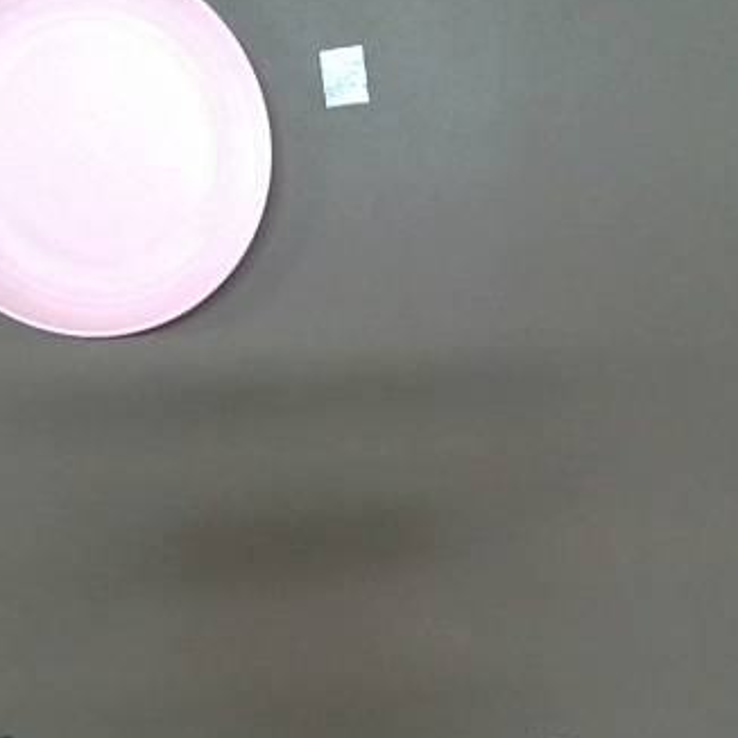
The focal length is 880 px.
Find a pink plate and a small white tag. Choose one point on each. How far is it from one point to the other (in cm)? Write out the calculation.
Pink plate: at (82, 125), depth ≈ 47.9 cm
Small white tag: at (342, 66), depth ≈ 48.2 cm
Gap in the image plane ≈ 14.7 cm
Depth gap = 48.2 − 47.9 = 0.3 cm
Total distance = √(gap in the image plane² + depth gap²) = √(14.7² + 0.3²) = 14.7 cm
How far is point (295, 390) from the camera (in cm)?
52.5
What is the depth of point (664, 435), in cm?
54.0
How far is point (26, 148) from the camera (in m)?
0.481
